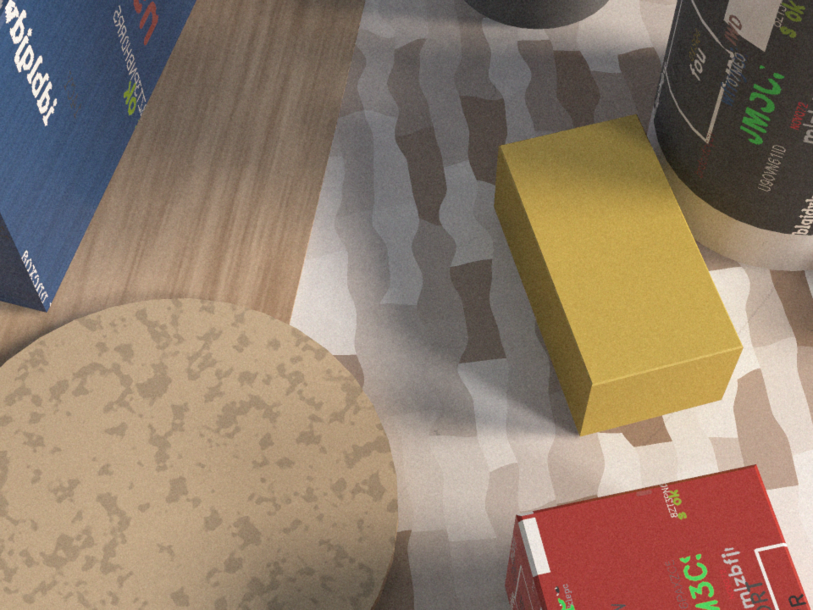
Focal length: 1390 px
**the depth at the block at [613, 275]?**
11.3 in

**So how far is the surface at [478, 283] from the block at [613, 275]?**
1.5 in

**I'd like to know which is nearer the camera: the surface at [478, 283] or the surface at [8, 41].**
the surface at [8, 41]

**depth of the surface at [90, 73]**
11.9 in

